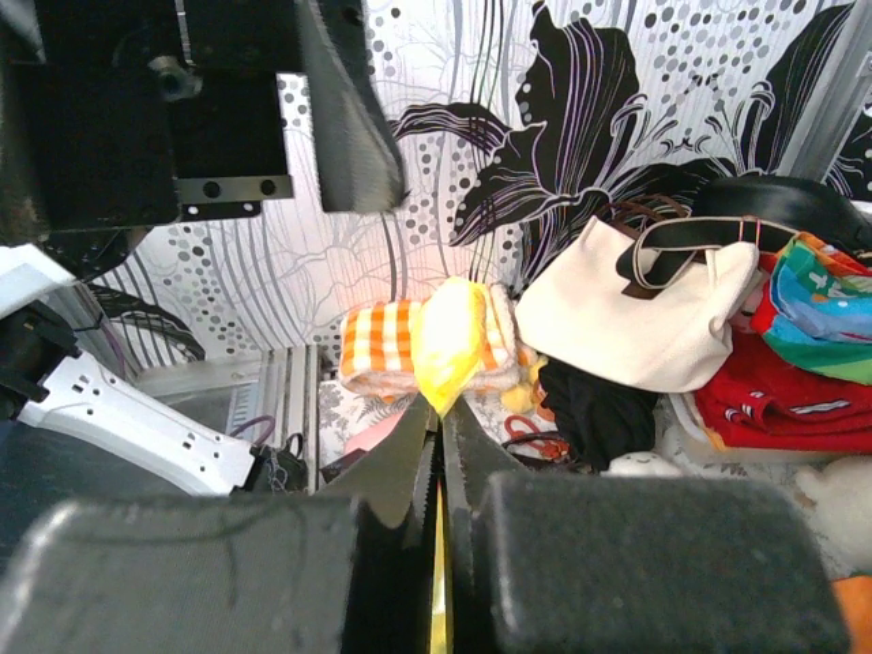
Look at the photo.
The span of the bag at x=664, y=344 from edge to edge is 7.4 inches.
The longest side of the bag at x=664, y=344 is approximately 11.4 inches.
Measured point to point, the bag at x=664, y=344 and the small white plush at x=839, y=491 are 9.7 inches apart.
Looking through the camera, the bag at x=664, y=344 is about 24.8 inches away.
